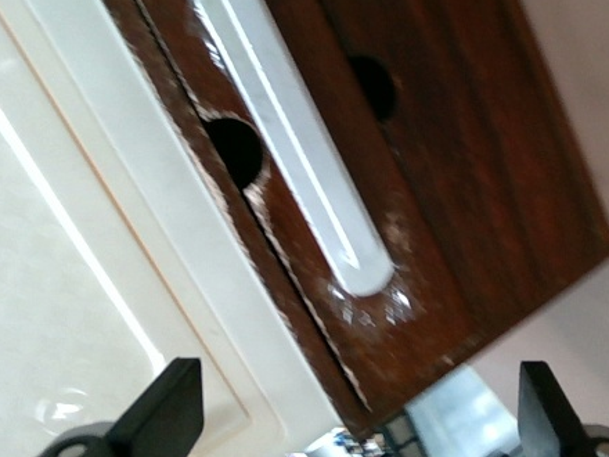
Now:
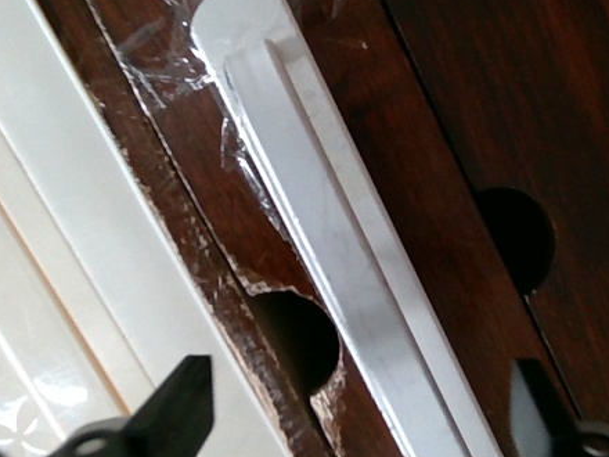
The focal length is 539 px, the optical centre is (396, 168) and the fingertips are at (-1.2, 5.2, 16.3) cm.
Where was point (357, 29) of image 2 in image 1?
out of view
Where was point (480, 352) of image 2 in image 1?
[356, 159]
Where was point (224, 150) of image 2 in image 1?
[188, 22]
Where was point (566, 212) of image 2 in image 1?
[404, 72]
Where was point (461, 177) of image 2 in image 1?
[340, 47]
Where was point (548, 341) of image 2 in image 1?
[398, 152]
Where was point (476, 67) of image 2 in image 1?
out of view
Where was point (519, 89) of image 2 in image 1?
out of view
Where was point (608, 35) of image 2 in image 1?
out of view
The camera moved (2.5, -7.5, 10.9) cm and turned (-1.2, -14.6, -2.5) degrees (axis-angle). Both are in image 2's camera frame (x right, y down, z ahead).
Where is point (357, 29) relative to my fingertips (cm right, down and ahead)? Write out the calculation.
In image 1: out of view, so can't triangulate
Depth ~ 17.0 cm
Right of the camera = (x - centre x) * depth / focal length = (357 - 396) * 17.0 / 539 = -1.2 cm
Down from the camera = (y - centre y) * depth / focal length = (29 - 168) * 17.0 / 539 = -4.4 cm
Offset = (right, down, depth) - fingertips = (-1.2, -4.4, 17.0) - (-1.2, 5.2, 16.3) = (0.0, -9.6, 0.7) cm
Would closing now pinch that exact spot? no
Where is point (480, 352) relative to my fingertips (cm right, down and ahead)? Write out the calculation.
In image 1: (356, 159)
Lens distortion: small
Corrected for the turn = (356, 159) rotated by (1.2, 14.6, 2.5) degrees = (495, 149)
Shift in y = 149 - 352 = -203 px
Pixels from centre = 149 - 168 = -19 px
Depth = (focal length * move down - pixels from centre * move ahead) / shift = (539 * (-7.5) - (-19) * 10.9) / (-203) = (-4042.5 - (-207.1)) / (-203) = -3835.4 / (-203) = 18.9 cm
Right of the camera = (x - centre x) * depth / focal length = (480 - 396) * 18.9 / 539 = 2.9 cm
Down from the camera = (y - centre y) * depth / focal length = (352 - 168) * 18.9 / 539 = 6.5 cm
Offset = (right, down, depth) - fingertips = (2.9, 6.5, 18.9) - (-1.2, 5.2, 16.3) = (4.1, 1.3, 2.6) cm
Would closing now pinch that exact spot? no
